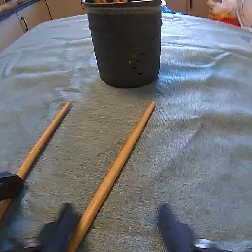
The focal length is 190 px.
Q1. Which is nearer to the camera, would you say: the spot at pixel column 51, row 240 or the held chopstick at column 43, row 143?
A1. The spot at pixel column 51, row 240, it seems.

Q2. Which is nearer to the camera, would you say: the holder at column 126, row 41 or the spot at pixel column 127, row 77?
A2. The holder at column 126, row 41, it seems.

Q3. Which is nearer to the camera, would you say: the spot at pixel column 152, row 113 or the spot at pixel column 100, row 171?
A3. The spot at pixel column 100, row 171, it seems.

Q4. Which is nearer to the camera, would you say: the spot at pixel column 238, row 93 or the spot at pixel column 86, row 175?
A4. The spot at pixel column 86, row 175, it seems.

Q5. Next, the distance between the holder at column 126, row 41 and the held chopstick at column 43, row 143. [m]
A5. 0.126 metres

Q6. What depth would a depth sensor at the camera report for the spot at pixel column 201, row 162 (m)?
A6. I'd say 0.142 metres.

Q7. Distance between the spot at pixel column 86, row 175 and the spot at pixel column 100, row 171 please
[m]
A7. 0.012 metres or so.

